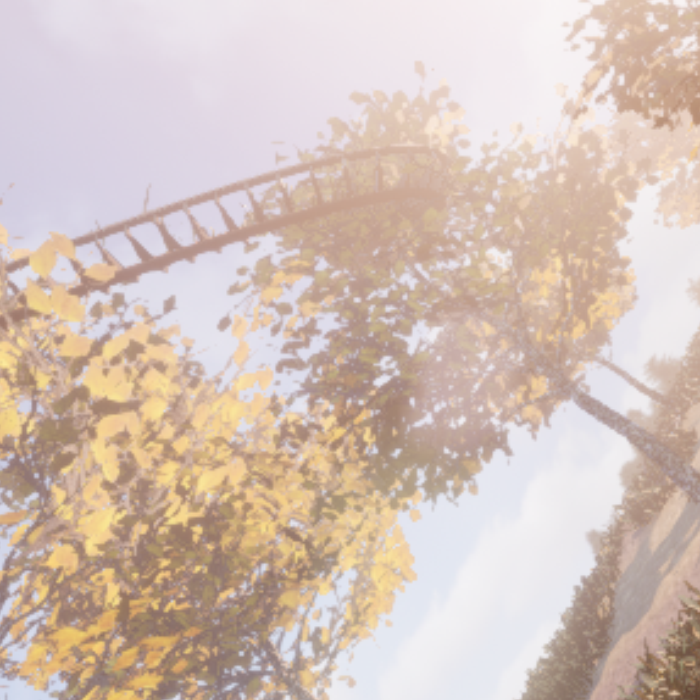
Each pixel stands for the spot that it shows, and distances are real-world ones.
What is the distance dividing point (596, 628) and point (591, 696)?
13.4 feet

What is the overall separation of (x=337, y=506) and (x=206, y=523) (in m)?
4.50

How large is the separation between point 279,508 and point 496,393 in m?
9.50

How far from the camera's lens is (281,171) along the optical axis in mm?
22864

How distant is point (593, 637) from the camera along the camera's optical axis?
28795mm

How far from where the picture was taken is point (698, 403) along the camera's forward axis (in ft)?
122

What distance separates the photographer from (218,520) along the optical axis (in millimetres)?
29166

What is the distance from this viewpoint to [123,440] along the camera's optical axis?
32.6 meters

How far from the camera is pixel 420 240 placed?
27.8m

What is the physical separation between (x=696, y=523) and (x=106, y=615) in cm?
1896

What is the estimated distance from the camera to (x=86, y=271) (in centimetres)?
2298

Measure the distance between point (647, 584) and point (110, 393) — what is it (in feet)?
63.2

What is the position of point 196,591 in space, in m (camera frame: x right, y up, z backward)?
(-5.18, -8.44, -31.62)

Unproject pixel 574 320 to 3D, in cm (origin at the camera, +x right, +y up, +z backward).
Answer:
(920, 125, -3079)

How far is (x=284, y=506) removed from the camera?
3273 cm

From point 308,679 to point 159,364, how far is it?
1686cm

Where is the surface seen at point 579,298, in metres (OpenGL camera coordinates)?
(9.03, 2.05, -29.49)

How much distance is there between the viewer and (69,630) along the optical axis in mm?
27222
